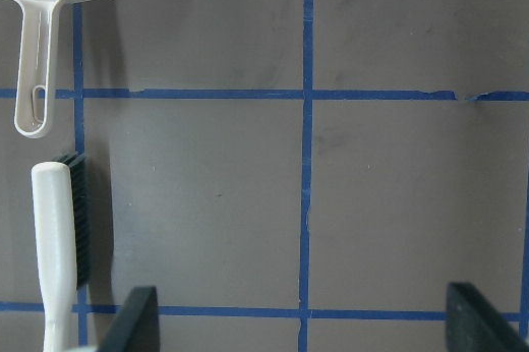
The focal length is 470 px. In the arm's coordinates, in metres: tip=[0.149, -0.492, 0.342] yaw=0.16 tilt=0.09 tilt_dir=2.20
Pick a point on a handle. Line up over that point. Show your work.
Handle: at (37, 65)
Going straight down, the gripper lands at: (290, 173)
Offset right in the image ≈ -0.236 m
Offset up in the image ≈ 0.112 m
Image right, in the arm's axes = (cos(yaw), sin(yaw)) = (cos(0.16), sin(0.16)) = (0.987, 0.159)
Image up, in the arm's axes = (-sin(yaw), cos(yaw)) = (-0.159, 0.987)
Move = offset right × image right + offset up × image up = -0.236 × (0.987, 0.159) + 0.112 × (-0.159, 0.987) = (-0.251, 0.073) m
Target = tip + move = (0.149, -0.492) + (-0.251, 0.073) = (-0.102, -0.419) m
Length of the move = √((-0.251)² + 0.073²) = 0.261 m
Already lined up (within 0.02 m)? 0.261 ≥ 0.02, so no
